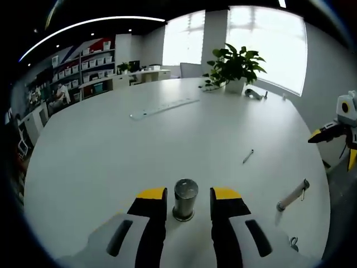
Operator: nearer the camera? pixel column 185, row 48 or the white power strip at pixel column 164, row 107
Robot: white power strip at pixel column 164, row 107
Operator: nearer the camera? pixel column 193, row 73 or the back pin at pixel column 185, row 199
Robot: back pin at pixel column 185, row 199
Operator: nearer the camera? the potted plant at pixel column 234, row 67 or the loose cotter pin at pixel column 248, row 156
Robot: loose cotter pin
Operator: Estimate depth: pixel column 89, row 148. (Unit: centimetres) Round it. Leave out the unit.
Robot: 20
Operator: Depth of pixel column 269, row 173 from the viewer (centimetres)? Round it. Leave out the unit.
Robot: 18
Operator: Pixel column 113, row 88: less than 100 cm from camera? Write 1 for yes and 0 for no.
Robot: 0
